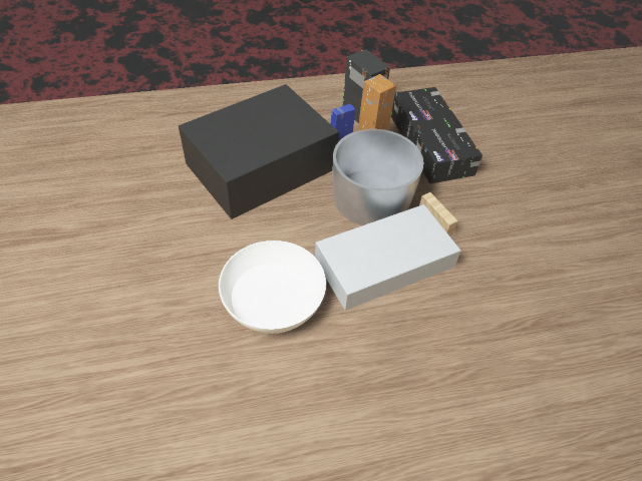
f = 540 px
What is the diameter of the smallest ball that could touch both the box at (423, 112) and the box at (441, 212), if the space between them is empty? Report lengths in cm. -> 4.4
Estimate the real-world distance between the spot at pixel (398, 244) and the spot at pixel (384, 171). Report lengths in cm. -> 15.8
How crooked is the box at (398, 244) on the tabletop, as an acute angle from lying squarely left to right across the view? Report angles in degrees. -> 26
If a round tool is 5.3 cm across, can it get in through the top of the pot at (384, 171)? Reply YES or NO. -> YES
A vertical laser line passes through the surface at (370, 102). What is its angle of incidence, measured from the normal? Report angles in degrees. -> 90
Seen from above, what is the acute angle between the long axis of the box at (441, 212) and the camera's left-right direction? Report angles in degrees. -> 60
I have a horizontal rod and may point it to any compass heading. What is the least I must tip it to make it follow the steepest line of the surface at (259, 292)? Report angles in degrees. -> 0
